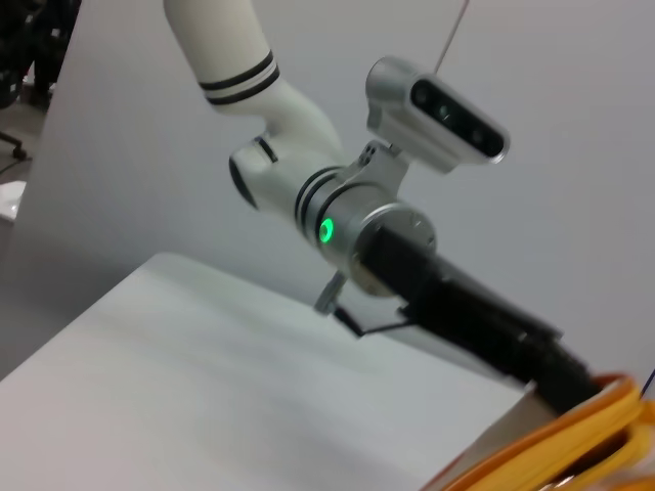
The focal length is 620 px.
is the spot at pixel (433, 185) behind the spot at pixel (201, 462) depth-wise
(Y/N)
Y.
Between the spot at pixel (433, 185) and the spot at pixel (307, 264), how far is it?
approx 174mm
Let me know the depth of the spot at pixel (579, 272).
739mm or so.
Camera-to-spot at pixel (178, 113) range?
Depth: 699mm.
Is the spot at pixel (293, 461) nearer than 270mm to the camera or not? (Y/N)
N.
